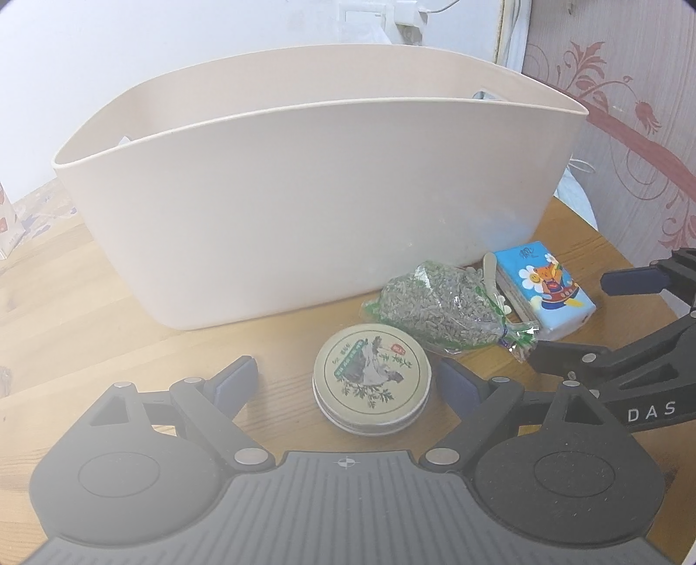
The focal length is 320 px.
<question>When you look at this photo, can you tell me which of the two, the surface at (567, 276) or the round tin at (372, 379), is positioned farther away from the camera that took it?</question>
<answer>The surface at (567, 276).</answer>
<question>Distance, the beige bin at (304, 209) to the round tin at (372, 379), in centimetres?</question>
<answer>7.5cm.</answer>
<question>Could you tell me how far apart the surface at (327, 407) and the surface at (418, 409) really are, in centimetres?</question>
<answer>3.9cm.</answer>
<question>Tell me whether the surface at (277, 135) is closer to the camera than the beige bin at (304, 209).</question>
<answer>Yes.</answer>
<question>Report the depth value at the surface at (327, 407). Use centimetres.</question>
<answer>13.2cm.</answer>
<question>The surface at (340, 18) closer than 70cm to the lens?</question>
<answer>Yes.</answer>
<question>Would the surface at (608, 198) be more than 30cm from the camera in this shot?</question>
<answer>Yes.</answer>
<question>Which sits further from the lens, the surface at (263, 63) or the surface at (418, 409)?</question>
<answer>The surface at (263, 63).</answer>
